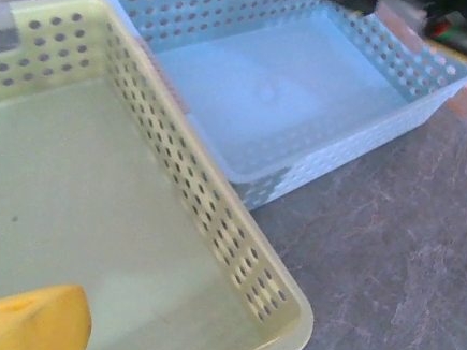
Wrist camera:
Left of the end effector or right of it, where's the blue basket @ [272, 93]? Answer: Left
Looking down the gripper's axis, how far ahead of the tips is the yellow basket @ [68, 201], in centimetres? Answer: 19.0 cm
Looking down the gripper's axis, how far ahead of the tips is the blue basket @ [272, 93], in centimetres? Answer: 34.4 cm
What left-right shift would put the TCP in line with the yellow basket @ [68, 201], in centimetres? Answer: Left 16.6 cm
